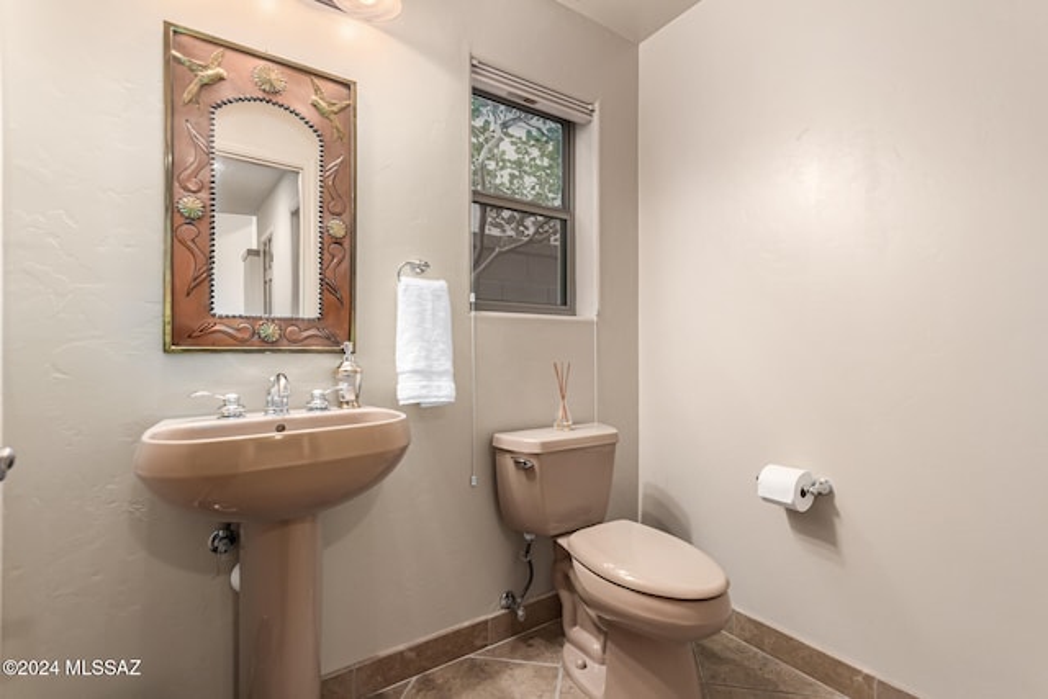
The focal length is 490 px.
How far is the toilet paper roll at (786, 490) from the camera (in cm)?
152.0
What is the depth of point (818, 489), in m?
1.525
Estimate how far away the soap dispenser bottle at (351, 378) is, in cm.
142.2
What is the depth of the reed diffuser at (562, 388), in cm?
189.8
